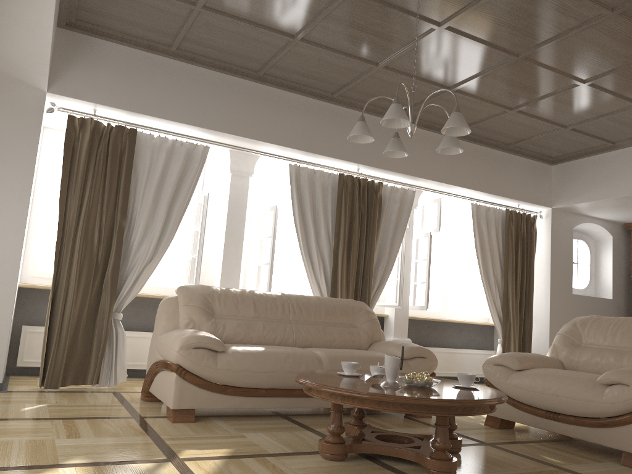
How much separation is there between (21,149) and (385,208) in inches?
137

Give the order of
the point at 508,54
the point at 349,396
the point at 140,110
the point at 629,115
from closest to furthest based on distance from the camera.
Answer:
the point at 349,396 < the point at 508,54 < the point at 140,110 < the point at 629,115

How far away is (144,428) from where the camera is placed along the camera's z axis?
3203 millimetres

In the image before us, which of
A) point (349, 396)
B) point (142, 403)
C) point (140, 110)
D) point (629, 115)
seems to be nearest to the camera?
point (349, 396)

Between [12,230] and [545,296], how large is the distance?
5890 millimetres

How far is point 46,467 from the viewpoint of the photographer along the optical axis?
2334 millimetres

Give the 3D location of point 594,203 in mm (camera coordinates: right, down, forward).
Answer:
(3330, -395, 6555)

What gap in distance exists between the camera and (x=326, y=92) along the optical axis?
5.37 metres

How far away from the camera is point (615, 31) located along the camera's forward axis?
3916mm

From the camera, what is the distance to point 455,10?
3.82 m

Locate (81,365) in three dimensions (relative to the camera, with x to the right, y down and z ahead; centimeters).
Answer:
(-190, 104, 443)

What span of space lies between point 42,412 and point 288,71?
11.1 feet

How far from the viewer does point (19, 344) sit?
15.9 ft

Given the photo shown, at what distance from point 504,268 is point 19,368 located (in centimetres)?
527

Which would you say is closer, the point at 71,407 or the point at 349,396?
the point at 349,396

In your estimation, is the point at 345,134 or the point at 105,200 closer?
the point at 105,200

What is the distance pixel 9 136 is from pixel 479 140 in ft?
15.6

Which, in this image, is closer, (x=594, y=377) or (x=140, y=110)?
(x=594, y=377)

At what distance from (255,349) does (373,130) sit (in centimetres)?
294

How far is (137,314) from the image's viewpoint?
17.6 ft

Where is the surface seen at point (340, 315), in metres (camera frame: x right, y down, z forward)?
(0.21, 0.67, 4.71)

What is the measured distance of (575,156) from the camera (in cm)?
664

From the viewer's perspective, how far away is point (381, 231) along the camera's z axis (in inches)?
232
